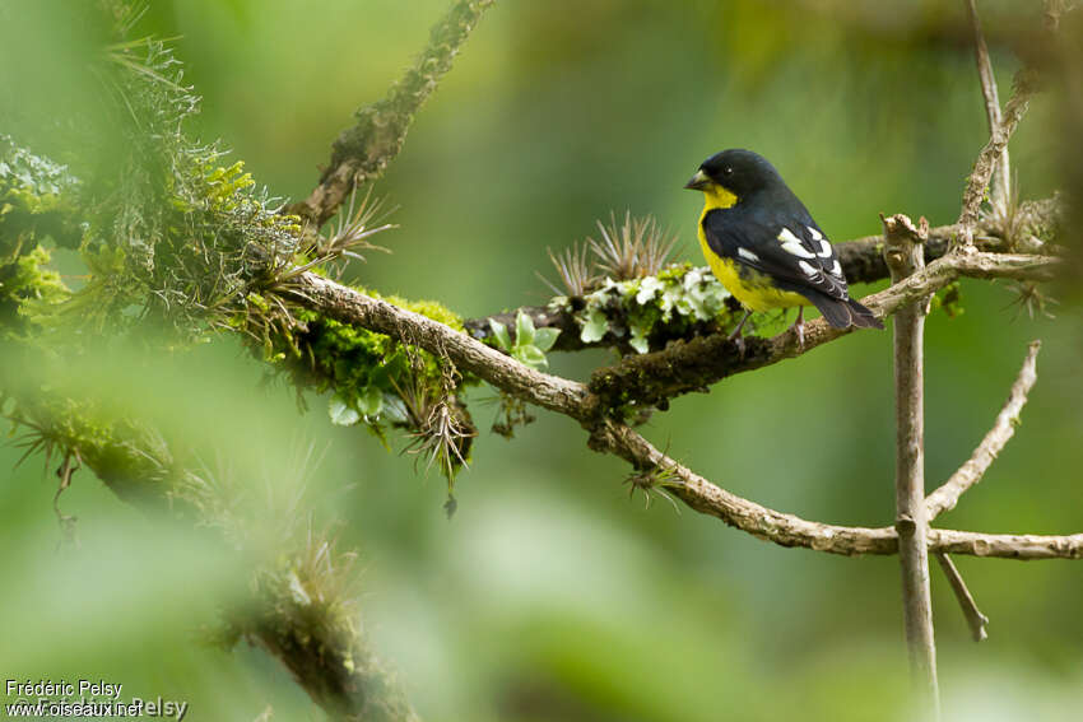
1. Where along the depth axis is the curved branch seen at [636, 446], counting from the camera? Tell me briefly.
Somewhere near 58.0 centimetres.
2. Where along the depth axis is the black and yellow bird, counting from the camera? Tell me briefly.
Somewhere near 62.5 centimetres.
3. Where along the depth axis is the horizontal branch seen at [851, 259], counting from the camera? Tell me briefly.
Somewhere near 66.8 centimetres.
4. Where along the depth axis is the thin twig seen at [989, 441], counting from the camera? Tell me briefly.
Somewhere near 66.7 centimetres.
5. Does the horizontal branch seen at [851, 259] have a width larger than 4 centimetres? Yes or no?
no
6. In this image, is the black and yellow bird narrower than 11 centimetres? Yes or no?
yes
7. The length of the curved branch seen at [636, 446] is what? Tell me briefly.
Estimated 35.2 centimetres.
